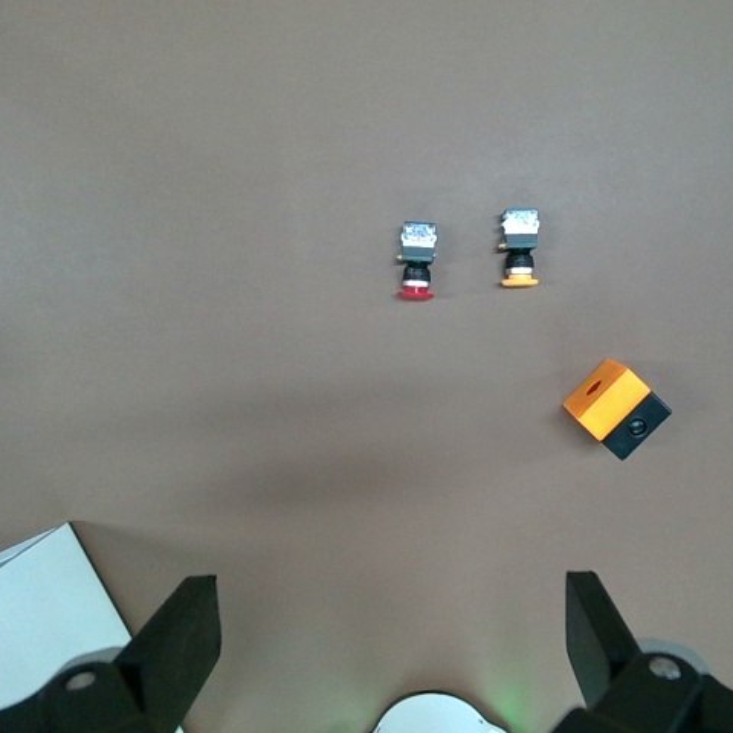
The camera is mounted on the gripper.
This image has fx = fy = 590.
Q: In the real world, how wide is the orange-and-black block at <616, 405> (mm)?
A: The estimated width of the orange-and-black block at <616, 405> is 86 millimeters.
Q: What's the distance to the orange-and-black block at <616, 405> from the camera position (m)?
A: The camera sees the orange-and-black block at <616, 405> at a depth of 0.584 meters.
